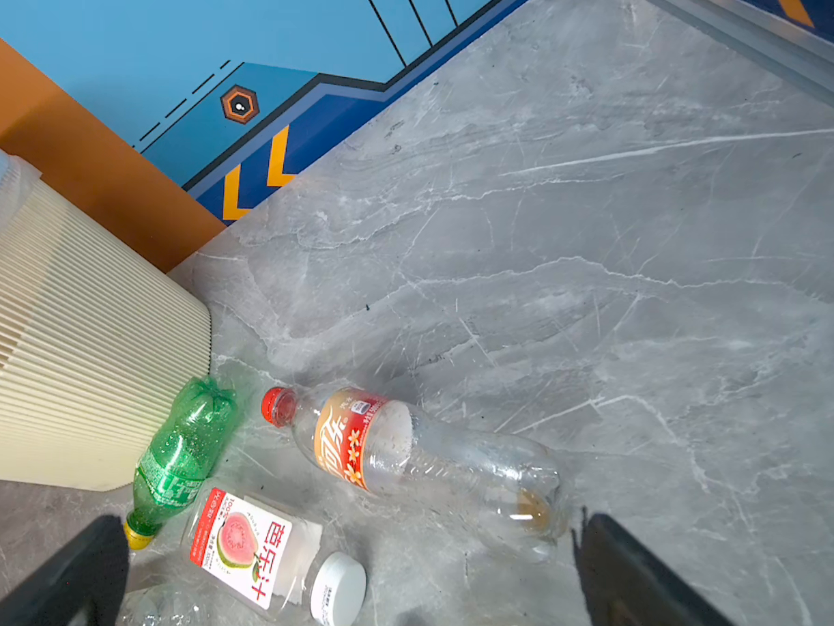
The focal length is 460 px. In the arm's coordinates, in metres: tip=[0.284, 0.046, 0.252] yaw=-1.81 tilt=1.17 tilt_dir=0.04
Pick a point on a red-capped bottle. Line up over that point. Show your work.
Red-capped bottle: pixel (392, 446)
Where the gripper would land: (578, 591)
Error right in the picture: about -0.082 m
Error up in the picture: about 0.075 m
Picture right, in the arm's axes = (cos(yaw), sin(yaw)) = (cos(-1.81), sin(-1.81)) = (-0.237, -0.972)
Picture up, in the arm's axes = (-sin(yaw), cos(yaw)) = (0.972, -0.237)
Move = error right * picture right + error up * picture up = -0.082 * (-0.237, -0.972) + 0.075 * (0.972, -0.237) = (0.092, 0.062) m
Target = tip + move = (0.284, 0.046) + (0.092, 0.062) = (0.376, 0.108) m
Length of the move = sqrt(0.092^2 + 0.062^2) = 0.111 m
Lined up before the move (within 0.02 m)? 0.111 >= 0.02, so no
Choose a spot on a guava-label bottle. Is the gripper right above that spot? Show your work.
Guava-label bottle: pixel (257, 548)
Where the gripper would land: (578, 591)
Error right in the picture: about -0.202 m
Error up in the picture: about 0.030 m
Picture right, in the arm's axes = (cos(yaw), sin(yaw)) = (cos(-1.81), sin(-1.81)) = (-0.237, -0.972)
Picture up, in the arm's axes = (-sin(yaw), cos(yaw)) = (0.972, -0.237)
Move = error right * picture right + error up * picture up = -0.202 * (-0.237, -0.972) + 0.030 * (0.972, -0.237) = (0.077, 0.189) m
Target = tip + move = (0.284, 0.046) + (0.077, 0.189) = (0.361, 0.235) m
Length of the move = sqrt(0.077^2 + 0.189^2) = 0.204 m
Lined up (within 0.02 m)? 0.204 >= 0.02, so no
